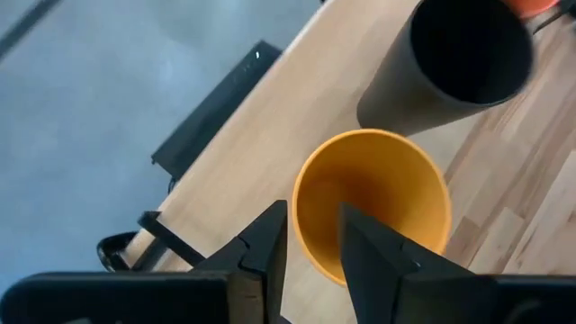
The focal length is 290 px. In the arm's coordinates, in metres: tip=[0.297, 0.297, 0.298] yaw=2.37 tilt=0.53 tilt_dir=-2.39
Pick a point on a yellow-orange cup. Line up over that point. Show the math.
Yellow-orange cup: pixel (392, 172)
Where the gripper would land: (296, 217)
Offset right in the image ≈ 0.053 m
Offset up in the image ≈ 0.026 m
Image right, in the arm's axes = (cos(yaw), sin(yaw)) = (cos(2.37), sin(2.37)) = (-0.717, 0.697)
Image up, in the arm's axes = (-sin(yaw), cos(yaw)) = (-0.697, -0.717)
Move = offset right × image right + offset up × image up = 0.053 × (-0.717, 0.697) + 0.026 × (-0.697, -0.717) = (-0.056, 0.018) m
Goal = tip + move = (0.297, 0.297) + (-0.056, 0.018) = (0.241, 0.315) m
Distance to move = √((-0.056)² + 0.018²) = 0.059 m
Already lined up (within 0.02 m)? 0.059 ≥ 0.02, so no
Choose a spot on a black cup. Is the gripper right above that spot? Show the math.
Black cup: pixel (454, 68)
Where the gripper would land: (296, 217)
Offset right in the image ≈ 0.112 m
Offset up in the image ≈ 0.107 m
Image right, in the arm's axes = (cos(yaw), sin(yaw)) = (cos(2.37), sin(2.37)) = (-0.717, 0.697)
Image up, in the arm's axes = (-sin(yaw), cos(yaw)) = (-0.697, -0.717)
Move = offset right × image right + offset up × image up = 0.112 × (-0.717, 0.697) + 0.107 × (-0.697, -0.717) = (-0.155, 0.001) m
Goal = tip + move = (0.297, 0.297) + (-0.155, 0.001) = (0.142, 0.298) m
Distance to move = √((-0.155)² + 0.001²) = 0.155 m
Lined up (within 0.02 m)? 0.155 ≥ 0.02, so no
